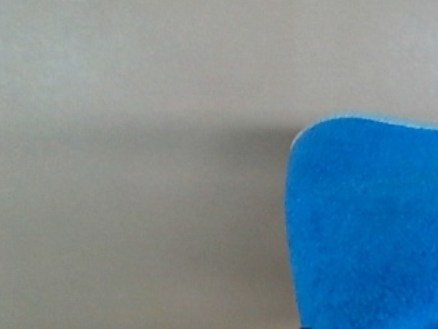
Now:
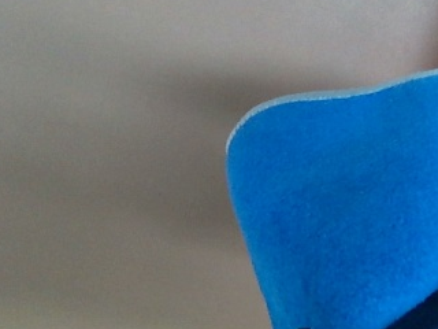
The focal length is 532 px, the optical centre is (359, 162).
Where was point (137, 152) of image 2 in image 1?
out of view
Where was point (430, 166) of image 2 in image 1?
moved
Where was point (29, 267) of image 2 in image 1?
out of view
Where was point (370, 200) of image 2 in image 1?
moved
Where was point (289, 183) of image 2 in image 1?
moved
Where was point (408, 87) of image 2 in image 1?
moved
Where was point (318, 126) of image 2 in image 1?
moved
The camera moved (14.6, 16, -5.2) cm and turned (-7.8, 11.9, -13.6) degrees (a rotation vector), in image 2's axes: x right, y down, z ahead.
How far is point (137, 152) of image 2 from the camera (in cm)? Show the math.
Match in image 1: out of view, so can't triangulate
Estimated depth ≈ 57.2 cm
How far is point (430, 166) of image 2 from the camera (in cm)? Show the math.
Match in image 1: it moved, so can't triangulate
Estimated depth ≈ 16.2 cm
